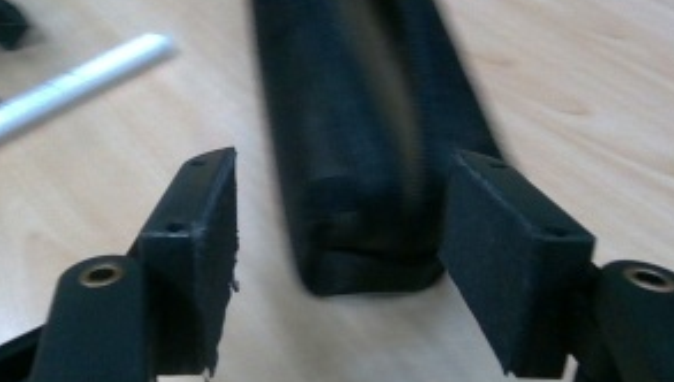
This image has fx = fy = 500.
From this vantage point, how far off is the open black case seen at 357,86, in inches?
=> 5.6
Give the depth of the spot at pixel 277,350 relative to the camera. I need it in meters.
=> 0.165
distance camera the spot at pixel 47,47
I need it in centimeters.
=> 24.5
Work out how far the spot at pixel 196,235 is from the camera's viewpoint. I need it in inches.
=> 2.8
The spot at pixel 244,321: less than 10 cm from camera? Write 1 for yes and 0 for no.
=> 0
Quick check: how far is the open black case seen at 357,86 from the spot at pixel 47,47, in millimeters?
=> 193
